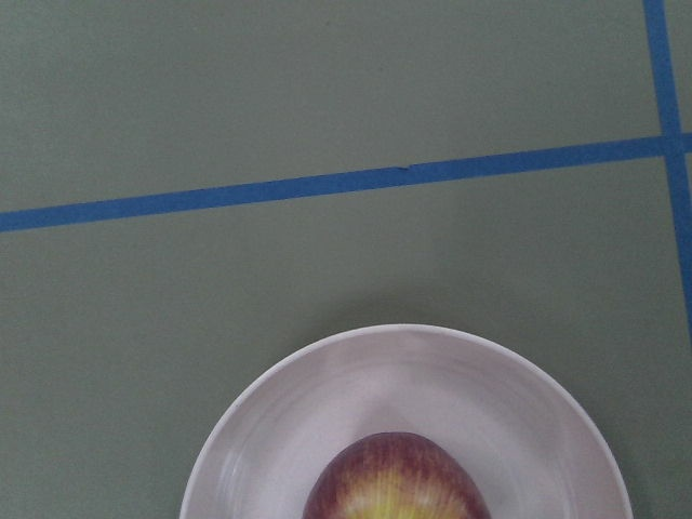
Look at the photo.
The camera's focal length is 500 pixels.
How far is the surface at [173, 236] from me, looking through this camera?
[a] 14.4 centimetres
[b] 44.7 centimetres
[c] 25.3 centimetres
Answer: [c] 25.3 centimetres
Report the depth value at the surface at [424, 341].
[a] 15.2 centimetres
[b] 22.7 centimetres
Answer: [b] 22.7 centimetres
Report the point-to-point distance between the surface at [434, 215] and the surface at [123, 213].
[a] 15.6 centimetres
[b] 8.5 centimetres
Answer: [a] 15.6 centimetres
